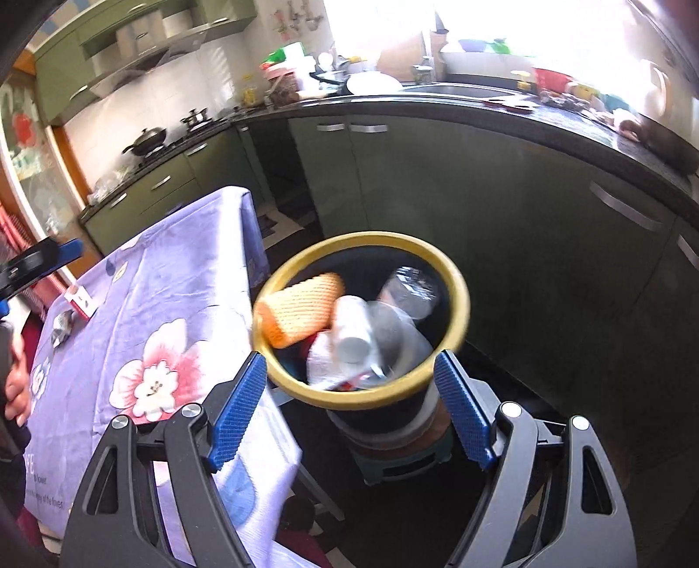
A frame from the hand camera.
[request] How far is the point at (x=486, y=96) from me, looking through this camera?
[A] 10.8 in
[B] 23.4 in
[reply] B
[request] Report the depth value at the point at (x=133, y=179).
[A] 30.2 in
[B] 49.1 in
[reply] B
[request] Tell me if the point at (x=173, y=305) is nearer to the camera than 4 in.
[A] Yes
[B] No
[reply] B
